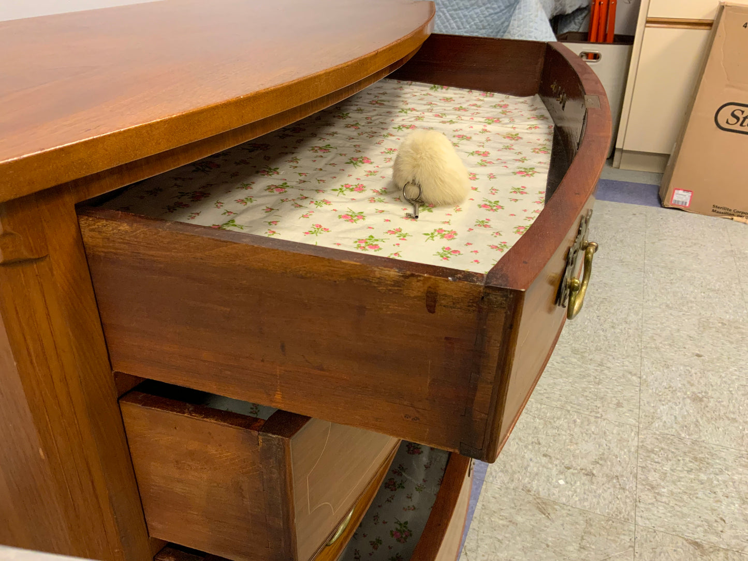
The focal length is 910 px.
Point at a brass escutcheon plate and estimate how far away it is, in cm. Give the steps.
Location: (573, 260)
Edges: (559, 305), (590, 208)
Apparent span = sqrt((590 - 559)^2 + (305 - 208)^2) = 102 px
Real span: about 8.9 cm
Distance = focal length * real span / apparent span = 910 * 8.9 / 102 = 79.4 cm
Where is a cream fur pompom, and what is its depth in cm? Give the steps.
Location: (431, 168)
Edges: (404, 139), (462, 201)
Apparent span = sqrt((462 - 404)^2 + (201 - 139)^2) = 85 px
Real span: about 9.0 cm
Distance = focal length * real span / apparent span = 910 * 9.0 / 85 = 96.4 cm
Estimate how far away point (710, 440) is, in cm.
139.2
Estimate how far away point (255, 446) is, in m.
0.755
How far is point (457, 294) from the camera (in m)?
0.647
